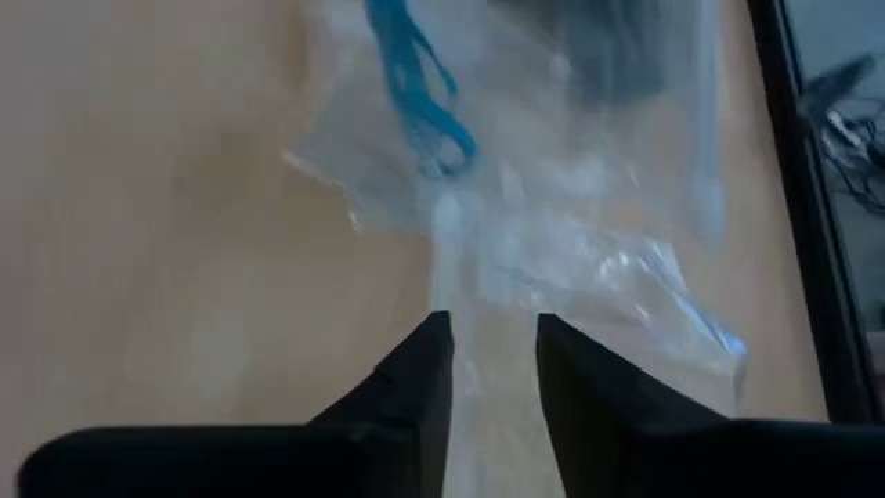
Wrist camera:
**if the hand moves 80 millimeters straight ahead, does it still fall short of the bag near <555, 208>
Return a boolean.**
True

